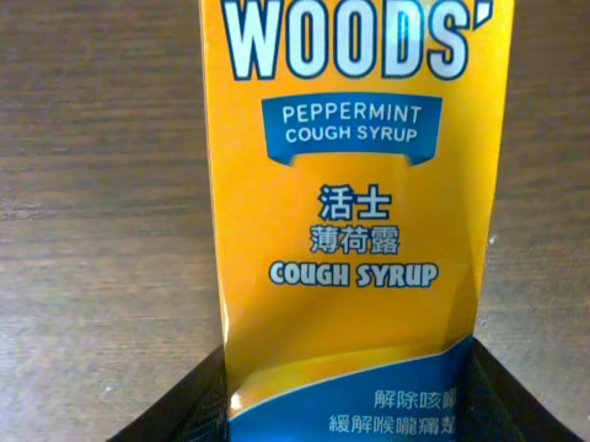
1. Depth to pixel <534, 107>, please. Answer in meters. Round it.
0.11m.
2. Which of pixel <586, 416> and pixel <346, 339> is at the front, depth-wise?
Pixel <346, 339>.
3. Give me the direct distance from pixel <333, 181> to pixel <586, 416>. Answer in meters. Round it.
0.13m.
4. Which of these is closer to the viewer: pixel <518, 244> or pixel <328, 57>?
Pixel <328, 57>.
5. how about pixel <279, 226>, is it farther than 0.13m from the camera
No.
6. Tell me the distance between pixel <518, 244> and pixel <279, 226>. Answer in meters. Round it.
0.08m.
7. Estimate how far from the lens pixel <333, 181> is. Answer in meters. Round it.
0.07m.
